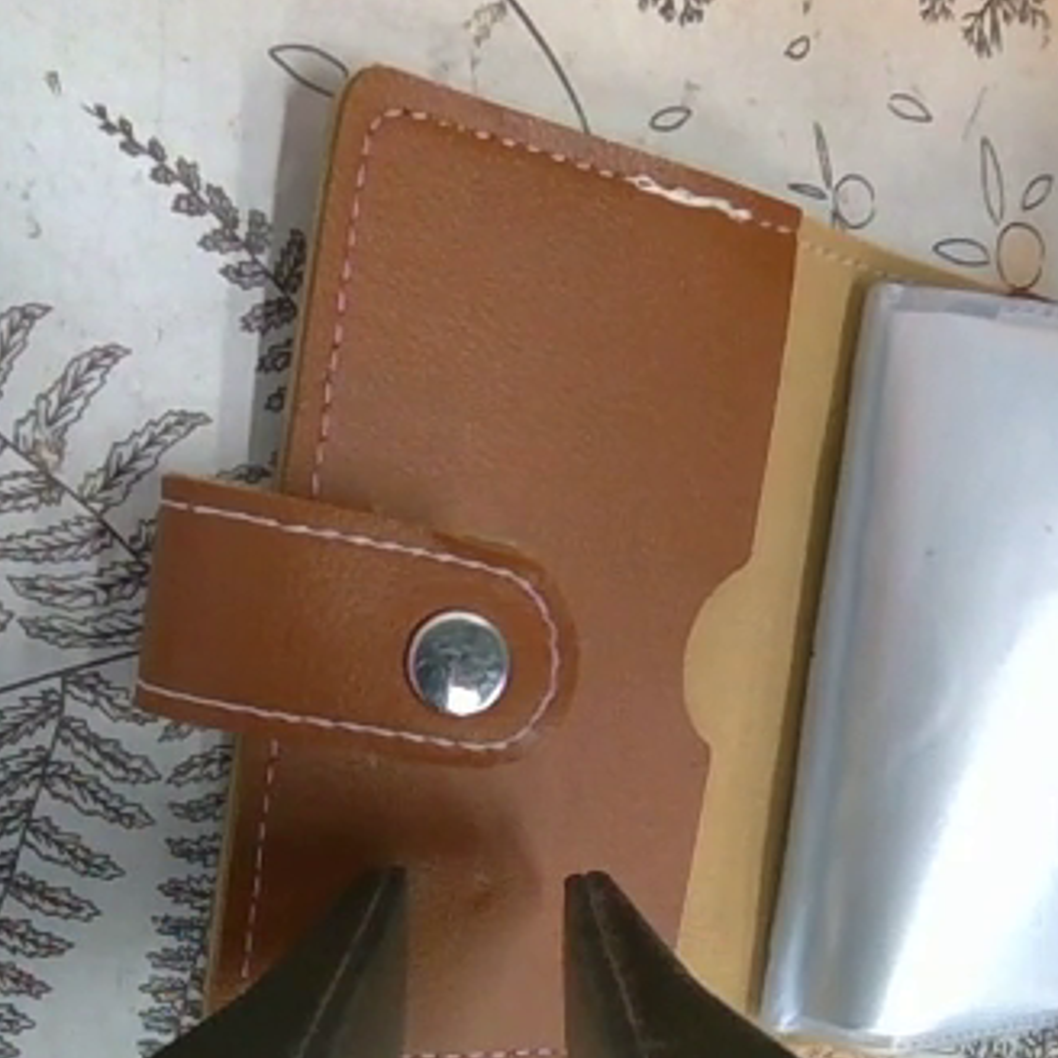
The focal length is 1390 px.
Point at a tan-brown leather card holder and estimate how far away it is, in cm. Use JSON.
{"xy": [582, 311], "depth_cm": 14.6}
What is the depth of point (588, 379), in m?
0.147
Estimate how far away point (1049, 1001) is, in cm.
18.9
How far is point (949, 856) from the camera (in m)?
0.177
